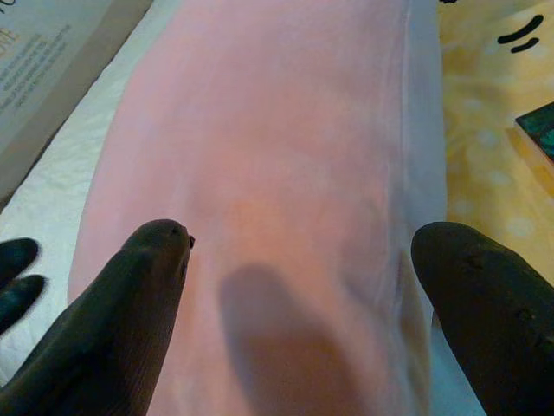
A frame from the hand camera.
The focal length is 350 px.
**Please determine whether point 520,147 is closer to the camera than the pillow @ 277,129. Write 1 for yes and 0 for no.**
0

